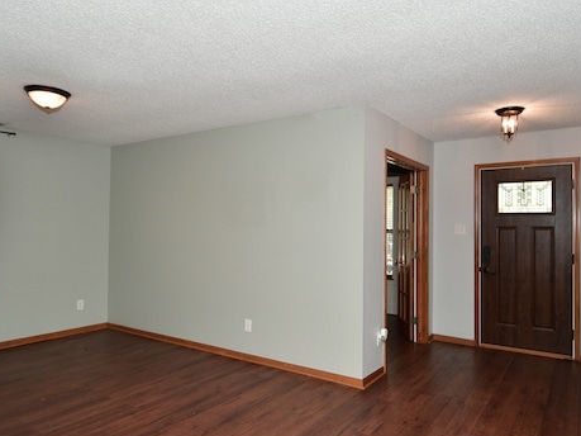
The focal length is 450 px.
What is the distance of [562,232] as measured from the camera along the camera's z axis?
4.61 meters

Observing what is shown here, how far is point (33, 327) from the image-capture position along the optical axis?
16.9 ft

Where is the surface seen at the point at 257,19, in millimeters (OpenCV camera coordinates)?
(-169, -1017, 2322)

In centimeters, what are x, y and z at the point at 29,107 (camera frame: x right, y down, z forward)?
(-235, -100, 406)

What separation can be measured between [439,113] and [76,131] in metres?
3.88

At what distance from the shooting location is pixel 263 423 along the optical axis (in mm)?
3035

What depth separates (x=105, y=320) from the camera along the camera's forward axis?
5.92 meters

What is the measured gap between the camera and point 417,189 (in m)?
5.19

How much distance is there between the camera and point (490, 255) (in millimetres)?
5005

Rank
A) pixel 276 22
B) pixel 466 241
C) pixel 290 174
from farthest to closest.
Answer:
pixel 466 241 > pixel 290 174 > pixel 276 22

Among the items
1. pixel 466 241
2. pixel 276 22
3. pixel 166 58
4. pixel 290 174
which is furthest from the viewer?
pixel 466 241

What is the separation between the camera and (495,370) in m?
4.19

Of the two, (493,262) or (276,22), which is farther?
(493,262)

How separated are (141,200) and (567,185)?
4.84 m

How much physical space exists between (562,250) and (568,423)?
2109mm

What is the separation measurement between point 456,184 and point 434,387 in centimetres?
247

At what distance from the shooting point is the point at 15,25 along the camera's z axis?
244cm

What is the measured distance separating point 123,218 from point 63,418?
10.2ft

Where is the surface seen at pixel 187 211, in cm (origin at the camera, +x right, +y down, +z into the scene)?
(-117, -8, 512)

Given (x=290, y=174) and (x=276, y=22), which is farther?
(x=290, y=174)

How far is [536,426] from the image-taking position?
2996 mm

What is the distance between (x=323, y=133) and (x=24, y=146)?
137 inches
